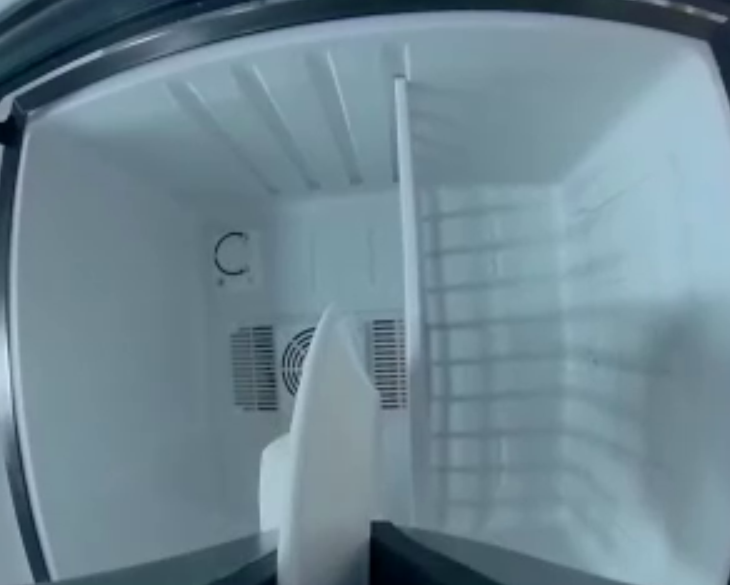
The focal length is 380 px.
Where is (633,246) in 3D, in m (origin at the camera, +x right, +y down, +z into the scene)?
(0.194, -0.038, 0.245)

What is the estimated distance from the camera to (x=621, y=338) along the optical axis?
264 millimetres

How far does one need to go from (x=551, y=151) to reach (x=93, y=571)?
0.480m

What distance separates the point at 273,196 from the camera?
1.202 ft

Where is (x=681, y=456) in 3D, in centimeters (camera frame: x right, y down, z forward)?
(19.8, 9.5, 18.2)

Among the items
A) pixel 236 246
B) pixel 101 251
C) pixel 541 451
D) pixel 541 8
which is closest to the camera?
pixel 541 8

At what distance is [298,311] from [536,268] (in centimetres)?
23.6

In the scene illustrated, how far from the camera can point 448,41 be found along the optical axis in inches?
7.01

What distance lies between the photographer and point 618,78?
19.1cm

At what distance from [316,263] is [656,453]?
328 millimetres

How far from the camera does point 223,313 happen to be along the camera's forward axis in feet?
1.249

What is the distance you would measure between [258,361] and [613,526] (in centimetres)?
35.8

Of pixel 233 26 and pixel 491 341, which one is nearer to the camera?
pixel 233 26

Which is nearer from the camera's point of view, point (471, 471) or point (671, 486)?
point (671, 486)

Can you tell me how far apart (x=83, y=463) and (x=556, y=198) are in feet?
1.527

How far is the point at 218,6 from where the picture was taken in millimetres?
148

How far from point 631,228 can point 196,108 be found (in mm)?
306

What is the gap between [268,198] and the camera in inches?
14.60

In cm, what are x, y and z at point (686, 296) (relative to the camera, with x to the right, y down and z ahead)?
(19.3, -0.3, 19.1)

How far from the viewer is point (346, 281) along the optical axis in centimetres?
36.9

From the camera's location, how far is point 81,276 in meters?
0.234

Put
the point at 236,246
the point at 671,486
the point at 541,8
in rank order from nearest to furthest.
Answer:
the point at 541,8, the point at 671,486, the point at 236,246

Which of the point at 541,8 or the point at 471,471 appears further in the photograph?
the point at 471,471
